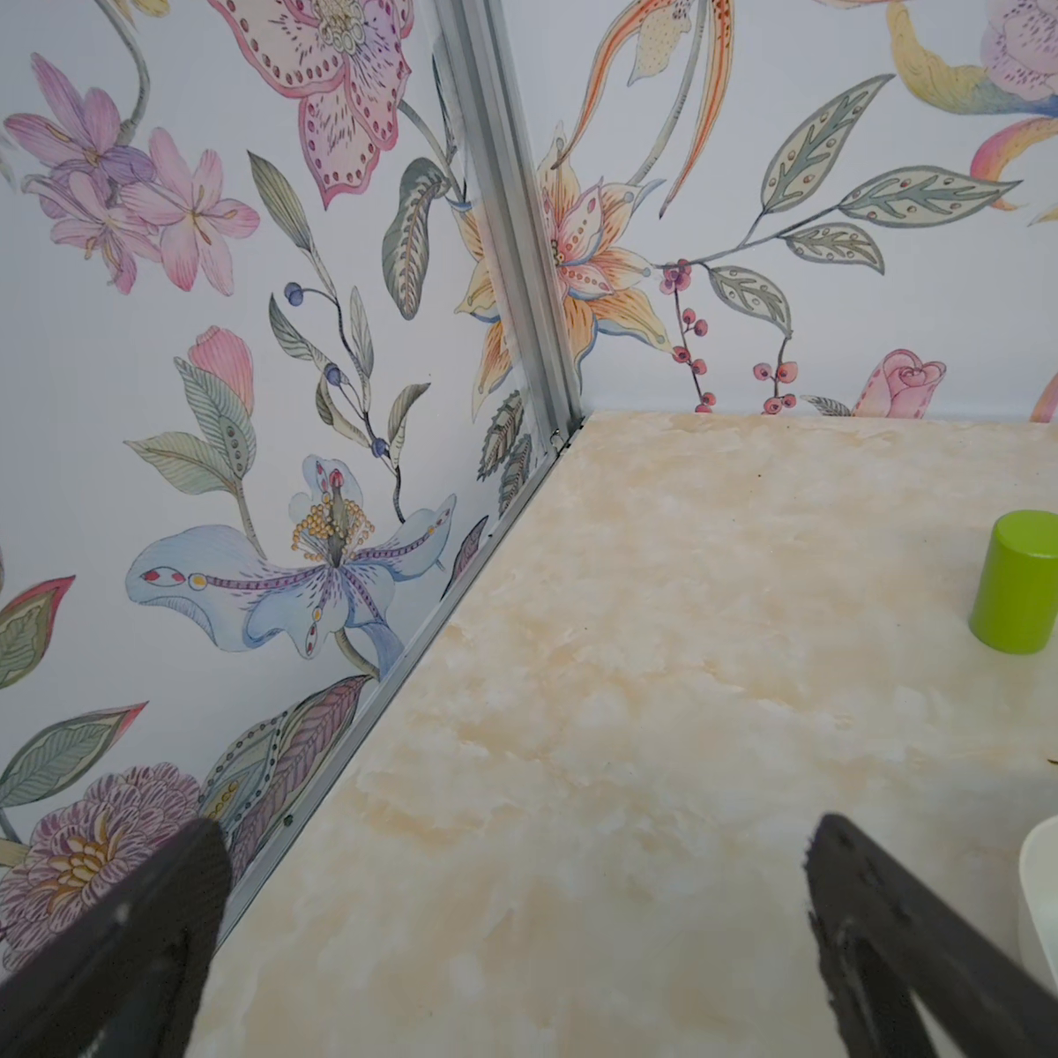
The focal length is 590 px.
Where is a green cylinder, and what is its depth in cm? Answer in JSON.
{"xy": [1031, 548], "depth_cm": 24.3}
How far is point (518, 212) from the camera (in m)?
0.466
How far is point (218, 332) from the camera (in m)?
0.299
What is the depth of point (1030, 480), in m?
0.349
